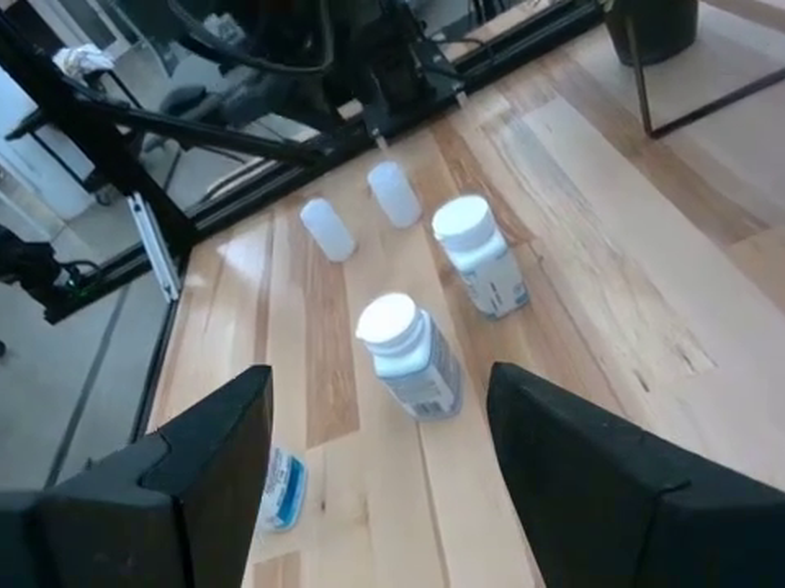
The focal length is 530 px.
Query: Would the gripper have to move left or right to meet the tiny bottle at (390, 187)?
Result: right
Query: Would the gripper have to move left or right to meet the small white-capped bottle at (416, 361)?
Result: right
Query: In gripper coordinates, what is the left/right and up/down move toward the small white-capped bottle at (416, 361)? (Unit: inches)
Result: right by 1.6 / down by 3.7
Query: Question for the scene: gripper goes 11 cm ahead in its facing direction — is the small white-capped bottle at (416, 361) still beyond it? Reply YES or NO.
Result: YES
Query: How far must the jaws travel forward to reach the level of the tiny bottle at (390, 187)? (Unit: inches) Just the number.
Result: 16.2
